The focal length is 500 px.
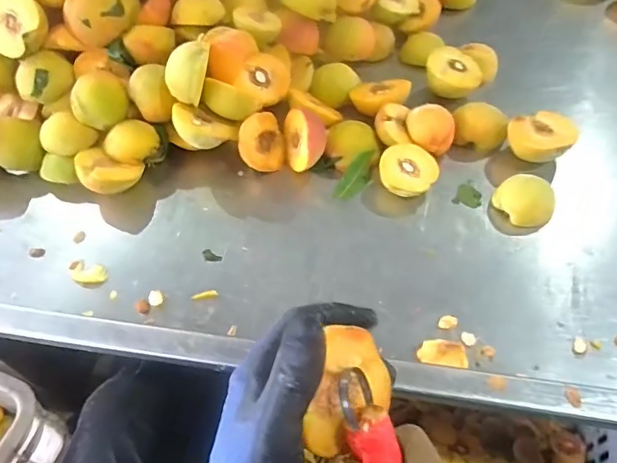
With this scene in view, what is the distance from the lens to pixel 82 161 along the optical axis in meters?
0.499

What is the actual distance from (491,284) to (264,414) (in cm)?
27.9

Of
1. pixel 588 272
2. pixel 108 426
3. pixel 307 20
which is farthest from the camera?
pixel 307 20

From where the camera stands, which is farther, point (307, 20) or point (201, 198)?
point (307, 20)

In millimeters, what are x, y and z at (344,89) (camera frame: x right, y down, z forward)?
(41, -163, 580)

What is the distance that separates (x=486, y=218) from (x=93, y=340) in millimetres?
366

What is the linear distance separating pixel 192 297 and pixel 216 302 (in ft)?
0.071

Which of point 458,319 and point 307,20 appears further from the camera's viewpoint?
point 307,20

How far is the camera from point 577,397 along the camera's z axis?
0.339 m

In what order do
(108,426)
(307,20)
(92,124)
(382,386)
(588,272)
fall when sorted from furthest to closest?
(307,20) → (92,124) → (588,272) → (108,426) → (382,386)

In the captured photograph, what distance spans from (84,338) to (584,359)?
0.391 meters

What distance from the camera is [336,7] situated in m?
0.614

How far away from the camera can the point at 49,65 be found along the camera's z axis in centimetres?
52.5

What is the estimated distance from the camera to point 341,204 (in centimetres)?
50.8

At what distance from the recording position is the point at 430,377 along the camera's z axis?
0.350 m

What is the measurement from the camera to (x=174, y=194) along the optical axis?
523 mm

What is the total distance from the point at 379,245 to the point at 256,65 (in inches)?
9.23

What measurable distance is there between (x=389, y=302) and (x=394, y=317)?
0.015 metres

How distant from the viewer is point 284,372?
247mm

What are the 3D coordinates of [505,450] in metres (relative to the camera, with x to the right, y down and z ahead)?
(0.226, 0.251, 0.590)

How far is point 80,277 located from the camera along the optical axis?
46.3 cm

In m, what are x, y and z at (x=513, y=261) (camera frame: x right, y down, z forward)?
(0.185, 0.027, 0.463)

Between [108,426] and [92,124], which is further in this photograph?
[92,124]
